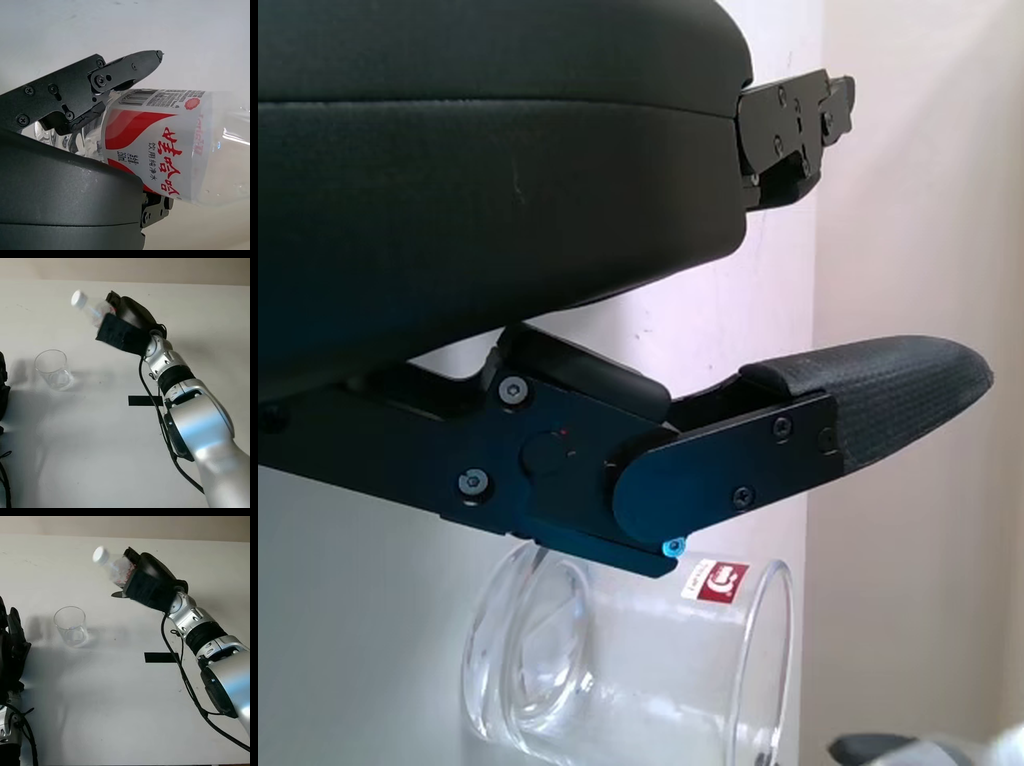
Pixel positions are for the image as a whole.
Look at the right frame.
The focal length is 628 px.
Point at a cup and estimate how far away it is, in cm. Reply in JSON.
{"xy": [635, 672], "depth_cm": 13.9}
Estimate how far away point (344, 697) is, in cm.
10.7
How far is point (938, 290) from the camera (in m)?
0.328
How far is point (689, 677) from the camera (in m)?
0.128
